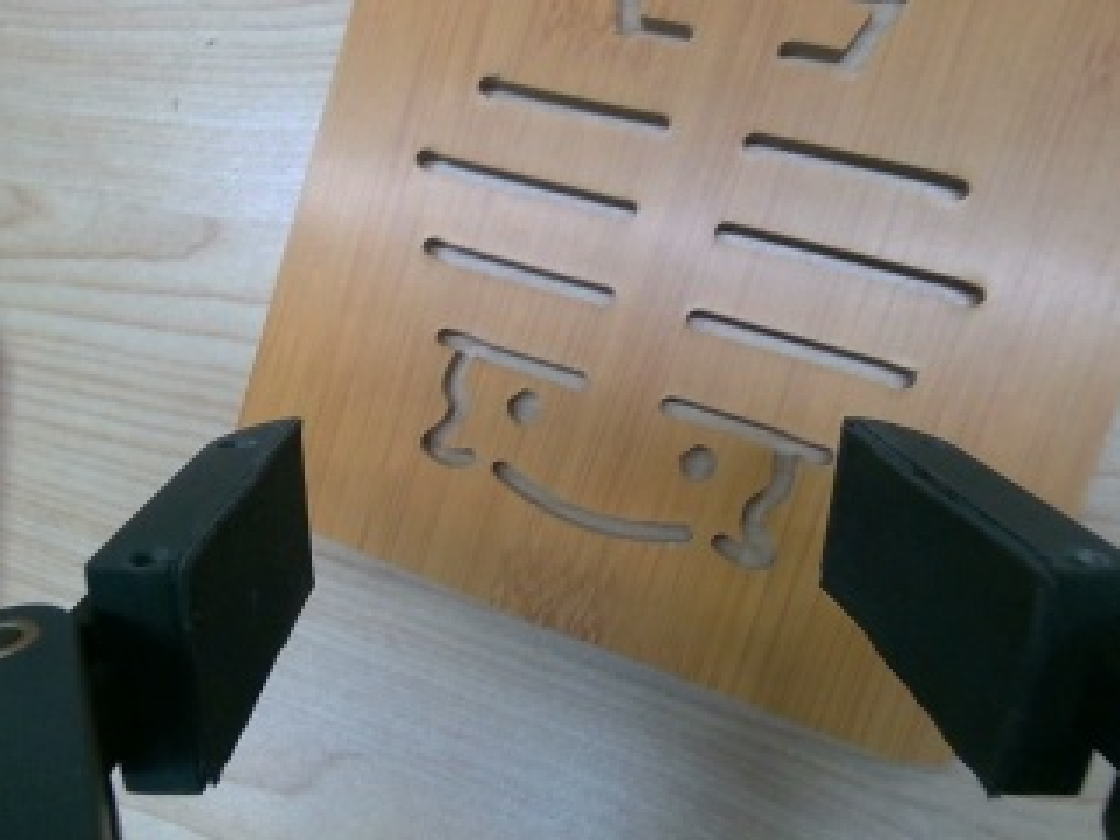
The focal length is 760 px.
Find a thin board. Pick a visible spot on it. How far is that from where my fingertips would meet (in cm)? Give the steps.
Where the fingertips would meet: pixel (566, 463), depth ≈ 11.2 cm
Thin board: pixel (691, 229), depth ≈ 13.0 cm
Forward = object depth − fingertip depth = 13.0 − 11.2 = 1.8 cm
Right of the fingertips ≈ 2.3 cm
Down from the fingertips ≈ -3.9 cm
Total distance = √(forward² + right² + down²) = √(1.8² + 2.3² + (-3.9)²) = 4.9 cm
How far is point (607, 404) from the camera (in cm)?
13.4
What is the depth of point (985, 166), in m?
0.117
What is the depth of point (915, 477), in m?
0.078
